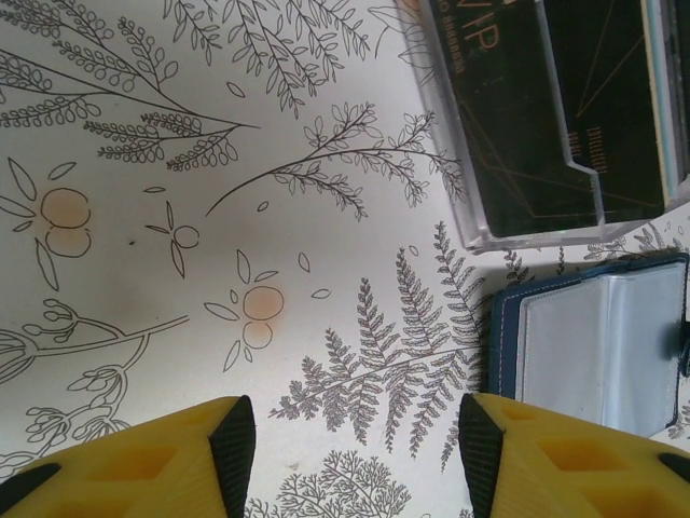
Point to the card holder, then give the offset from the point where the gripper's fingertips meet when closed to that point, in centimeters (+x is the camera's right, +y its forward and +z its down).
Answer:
(598, 344), offset (11.8, 10.6, 0.6)

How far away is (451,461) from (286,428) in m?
0.08

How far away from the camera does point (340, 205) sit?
0.456 feet

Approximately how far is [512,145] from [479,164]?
0.01 metres

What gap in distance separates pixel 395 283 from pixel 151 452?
99mm

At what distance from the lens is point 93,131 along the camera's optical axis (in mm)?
105

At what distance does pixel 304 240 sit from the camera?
0.14 m

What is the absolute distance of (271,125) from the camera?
0.13 m

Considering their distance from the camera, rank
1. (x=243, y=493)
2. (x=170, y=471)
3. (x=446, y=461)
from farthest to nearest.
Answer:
(x=446, y=461) → (x=243, y=493) → (x=170, y=471)

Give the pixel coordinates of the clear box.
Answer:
(551,108)

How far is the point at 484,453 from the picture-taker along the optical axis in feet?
0.25

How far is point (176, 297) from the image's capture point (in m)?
0.12

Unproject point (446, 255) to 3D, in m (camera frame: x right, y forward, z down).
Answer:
(0.038, 0.162, -0.002)

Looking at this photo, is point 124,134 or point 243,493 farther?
point 124,134

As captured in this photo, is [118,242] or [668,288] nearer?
[118,242]

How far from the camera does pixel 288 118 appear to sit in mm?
128

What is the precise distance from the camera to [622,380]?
21.0 cm

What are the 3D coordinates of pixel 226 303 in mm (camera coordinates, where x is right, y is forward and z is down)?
(-36, 126, 13)

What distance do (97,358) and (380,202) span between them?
9.7 cm
